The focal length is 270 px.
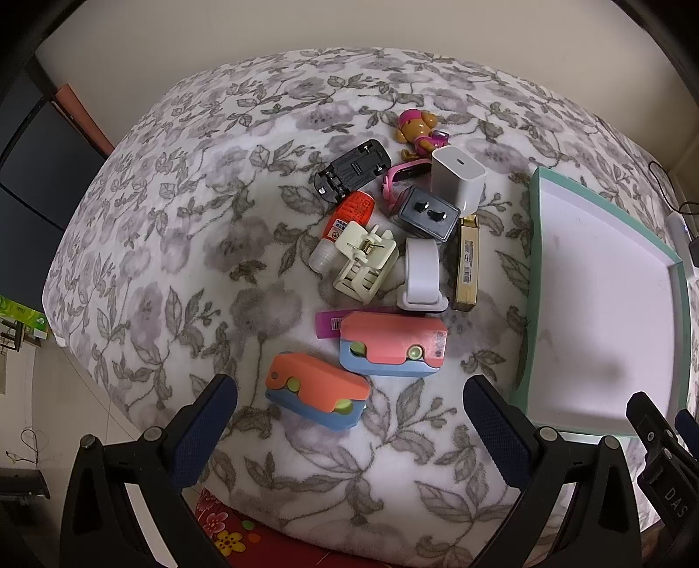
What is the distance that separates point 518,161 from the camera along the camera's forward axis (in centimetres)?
23.0

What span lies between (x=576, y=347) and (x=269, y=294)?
271 mm

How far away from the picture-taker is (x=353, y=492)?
6.40 inches

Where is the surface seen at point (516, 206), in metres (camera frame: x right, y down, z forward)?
(0.166, -0.092, 0.216)

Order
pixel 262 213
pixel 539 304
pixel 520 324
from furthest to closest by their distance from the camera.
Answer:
1. pixel 262 213
2. pixel 520 324
3. pixel 539 304

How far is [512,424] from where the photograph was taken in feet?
0.221

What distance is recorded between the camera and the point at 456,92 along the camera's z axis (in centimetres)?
27.6

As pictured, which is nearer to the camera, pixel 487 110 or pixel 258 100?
pixel 487 110

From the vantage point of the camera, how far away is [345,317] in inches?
6.92

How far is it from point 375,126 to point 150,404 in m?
0.391

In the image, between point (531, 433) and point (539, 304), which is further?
point (539, 304)

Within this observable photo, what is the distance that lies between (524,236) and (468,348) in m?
0.121

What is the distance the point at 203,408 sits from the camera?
7.8 cm

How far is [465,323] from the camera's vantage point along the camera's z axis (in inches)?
7.57

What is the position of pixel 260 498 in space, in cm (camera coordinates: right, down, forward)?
(-7.2, 16.2, 16.6)

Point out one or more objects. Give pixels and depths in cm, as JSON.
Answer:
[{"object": "white cube charger", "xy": [458, 177], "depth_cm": 16.3}, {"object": "orange-and-blue plastic case", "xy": [316, 396], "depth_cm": 17.0}, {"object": "grey plug adapter", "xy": [426, 212], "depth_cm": 16.4}, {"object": "cream plastic clip", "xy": [365, 262], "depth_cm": 17.0}, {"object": "floral-print bed", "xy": [183, 245], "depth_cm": 24.9}]

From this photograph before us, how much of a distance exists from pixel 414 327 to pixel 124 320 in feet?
1.027

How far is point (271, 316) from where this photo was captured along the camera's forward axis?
212mm
